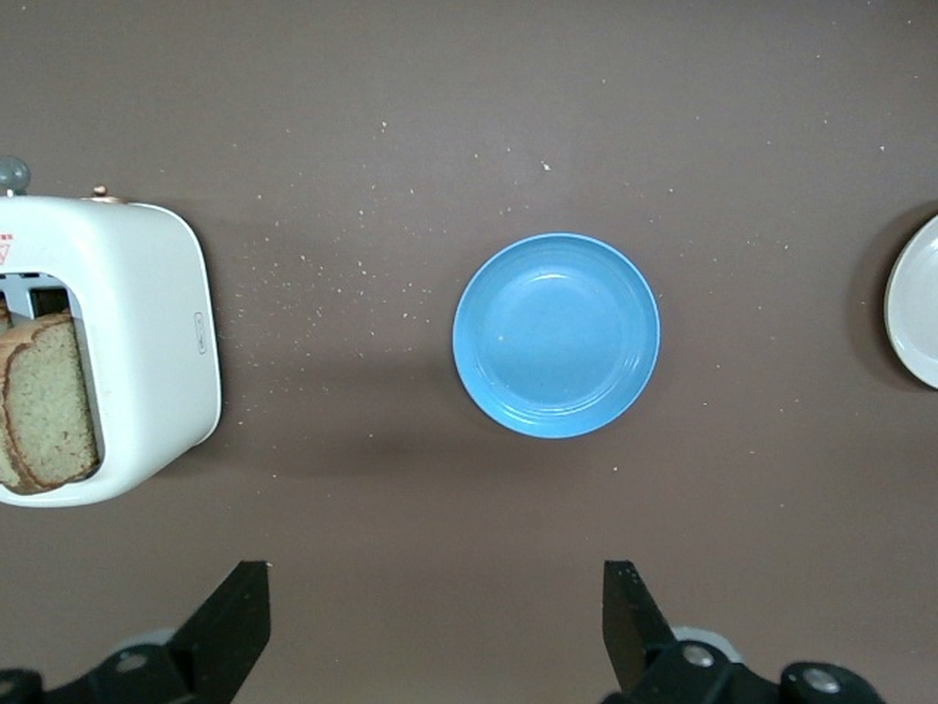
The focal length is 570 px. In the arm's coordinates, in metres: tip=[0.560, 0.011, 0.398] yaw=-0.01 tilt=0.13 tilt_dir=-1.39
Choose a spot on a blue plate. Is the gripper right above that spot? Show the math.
Blue plate: pixel (554, 329)
Where the gripper would land: (452, 336)
Offset right in the image ~ 0.099 m
Offset up in the image ~ 0.002 m
Image right, in the arm's axes = (cos(yaw), sin(yaw)) = (cos(-0.01), sin(-0.01)) = (1.000, -0.010)
Image up, in the arm's axes = (-sin(yaw), cos(yaw)) = (0.010, 1.000)
Move = offset right * image right + offset up * image up = 0.099 * (1.000, -0.010) + 0.002 * (0.010, 1.000) = (0.099, 0.001) m
Goal = tip + move = (0.560, 0.011) + (0.099, 0.001) = (0.659, 0.012) m
Length of the move = sqrt(0.099**2 + 0.001**2) = 0.099 m
Lined up (within 0.02 m)? 0.099 >= 0.02, so no
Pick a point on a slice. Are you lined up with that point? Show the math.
Slice: pixel (47, 431)
Where the gripper would land: (452, 336)
Offset right in the image ~ -0.260 m
Offset up in the image ~ -0.023 m
Image right, in the arm's axes = (cos(yaw), sin(yaw)) = (cos(-0.01), sin(-0.01)) = (1.000, -0.010)
Image up, in the arm's axes = (-sin(yaw), cos(yaw)) = (0.010, 1.000)
Move = offset right * image right + offset up * image up = -0.260 * (1.000, -0.010) + (-0.023) * (0.010, 1.000) = (-0.260, -0.020) m
Goal = tip + move = (0.560, 0.011) + (-0.260, -0.020) = (0.300, -0.009) m
Length of the move = sqrt((-0.260)**2 + (-0.020)**2) = 0.261 m
Lined up (within 0.02 m)? 0.261 >= 0.02, so no
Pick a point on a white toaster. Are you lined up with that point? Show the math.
White toaster: pixel (125, 263)
Where the gripper would land: (452, 336)
Offset right in the image ~ -0.231 m
Offset up in the image ~ 0.081 m
Image right, in the arm's axes = (cos(yaw), sin(yaw)) = (cos(-0.01), sin(-0.01)) = (1.000, -0.010)
Image up, in the arm's axes = (-sin(yaw), cos(yaw)) = (0.010, 1.000)
Move = offset right * image right + offset up * image up = -0.231 * (1.000, -0.010) + 0.081 * (0.010, 1.000) = (-0.230, 0.083) m
Goal = tip + move = (0.560, 0.011) + (-0.230, 0.083) = (0.330, 0.094) m
Length of the move = sqrt((-0.230)**2 + 0.083**2) = 0.245 m
Lined up (within 0.02 m)? 0.245 >= 0.02, so no
